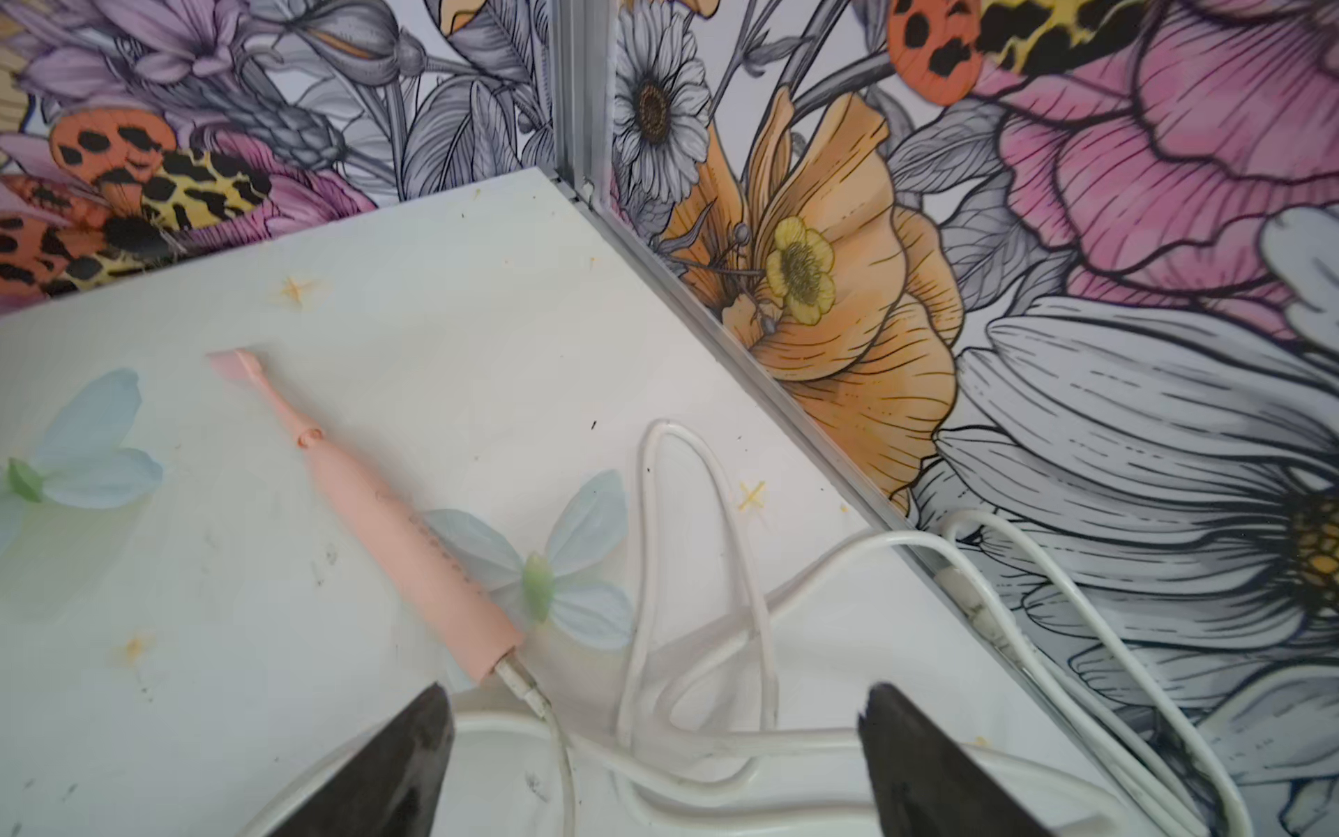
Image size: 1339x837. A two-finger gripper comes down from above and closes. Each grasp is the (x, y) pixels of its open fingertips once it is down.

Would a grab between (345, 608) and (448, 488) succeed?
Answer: Yes

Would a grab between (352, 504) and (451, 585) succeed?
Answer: No

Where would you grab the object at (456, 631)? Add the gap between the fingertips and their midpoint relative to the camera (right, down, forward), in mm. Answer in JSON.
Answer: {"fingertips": [[363, 591], [450, 517]], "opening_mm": 47, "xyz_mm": [-120, 52, 227]}

